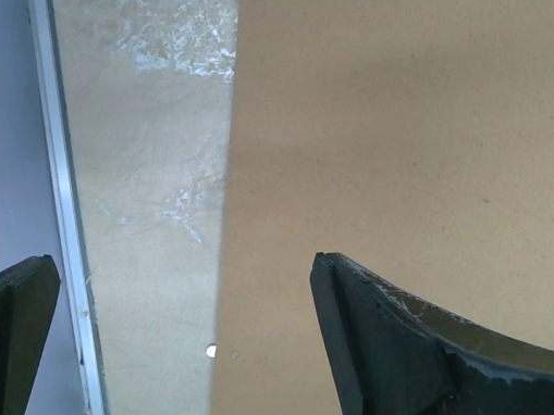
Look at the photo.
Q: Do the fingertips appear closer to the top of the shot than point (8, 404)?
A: yes
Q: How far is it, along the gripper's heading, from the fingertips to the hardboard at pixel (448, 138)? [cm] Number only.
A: 12.1
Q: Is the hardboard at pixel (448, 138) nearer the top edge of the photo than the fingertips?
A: yes
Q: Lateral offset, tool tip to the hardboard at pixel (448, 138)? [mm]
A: 146 right
